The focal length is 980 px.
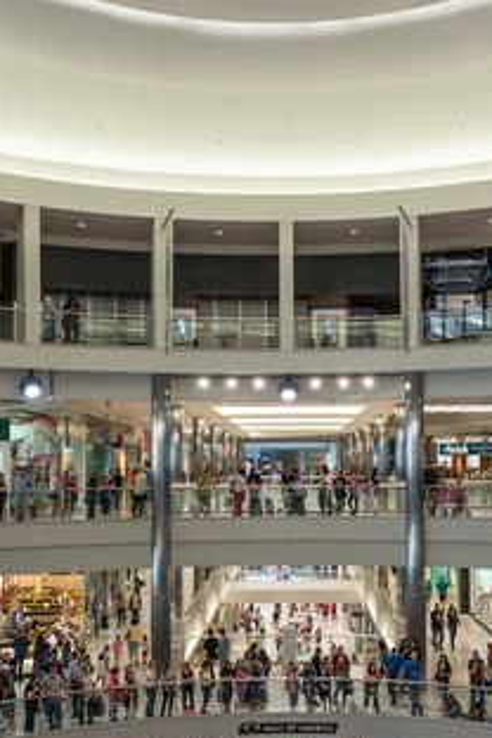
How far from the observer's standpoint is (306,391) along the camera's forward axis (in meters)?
21.4

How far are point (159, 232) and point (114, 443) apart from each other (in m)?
8.64

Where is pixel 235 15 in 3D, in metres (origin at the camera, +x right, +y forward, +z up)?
(-0.18, 17.17, 6.17)

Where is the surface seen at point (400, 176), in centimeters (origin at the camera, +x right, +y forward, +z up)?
(340, 2136, 422)

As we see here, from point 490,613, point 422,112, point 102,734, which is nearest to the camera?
point 102,734

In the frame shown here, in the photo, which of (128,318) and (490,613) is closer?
(128,318)

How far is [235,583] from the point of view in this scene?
93.8 feet

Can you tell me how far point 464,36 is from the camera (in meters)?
18.1

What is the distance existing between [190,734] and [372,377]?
27.1 ft

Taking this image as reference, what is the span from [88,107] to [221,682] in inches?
476

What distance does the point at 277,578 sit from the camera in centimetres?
2936

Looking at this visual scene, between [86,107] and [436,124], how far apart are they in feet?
24.6

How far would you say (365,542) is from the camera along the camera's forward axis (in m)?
20.4

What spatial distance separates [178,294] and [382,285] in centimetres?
517

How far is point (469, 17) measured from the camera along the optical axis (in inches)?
685

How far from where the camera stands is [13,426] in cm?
2302

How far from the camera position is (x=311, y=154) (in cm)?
2184

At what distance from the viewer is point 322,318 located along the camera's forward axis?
21.1 metres

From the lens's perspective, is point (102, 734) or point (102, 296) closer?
point (102, 734)

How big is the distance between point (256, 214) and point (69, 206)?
3883mm

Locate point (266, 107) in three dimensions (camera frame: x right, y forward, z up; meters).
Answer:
(0.45, 21.68, 5.77)

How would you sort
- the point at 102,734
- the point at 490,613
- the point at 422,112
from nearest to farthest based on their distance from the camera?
the point at 102,734 < the point at 422,112 < the point at 490,613

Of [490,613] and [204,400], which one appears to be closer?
[204,400]
